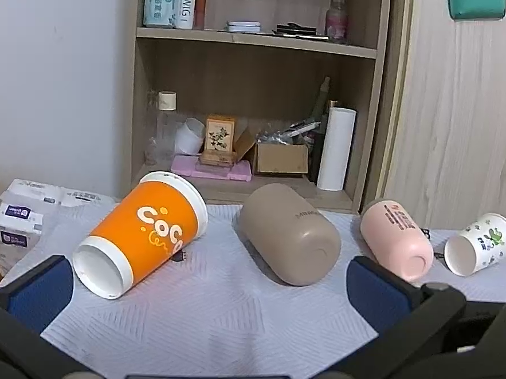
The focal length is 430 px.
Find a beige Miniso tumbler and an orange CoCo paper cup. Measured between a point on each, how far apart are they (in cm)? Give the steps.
Beige Miniso tumbler: at (287, 231), depth: about 40.1 cm
Orange CoCo paper cup: at (163, 213), depth: about 41.2 cm
Offset in the image plane: about 12.0 cm
Depth offset = 41.2 - 40.1 = 1.1 cm
Straight-line distance = sqrt(offset in the image plane^2 + depth offset^2) = sqrt(12.0^2 + 1.1^2) = 12.1 cm
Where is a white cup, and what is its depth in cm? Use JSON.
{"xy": [487, 241], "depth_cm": 42.2}
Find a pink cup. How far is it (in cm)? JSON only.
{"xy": [395, 239], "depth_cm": 42.0}
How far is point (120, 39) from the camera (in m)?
1.12
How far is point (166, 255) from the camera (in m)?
0.41
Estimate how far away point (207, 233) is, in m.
0.50
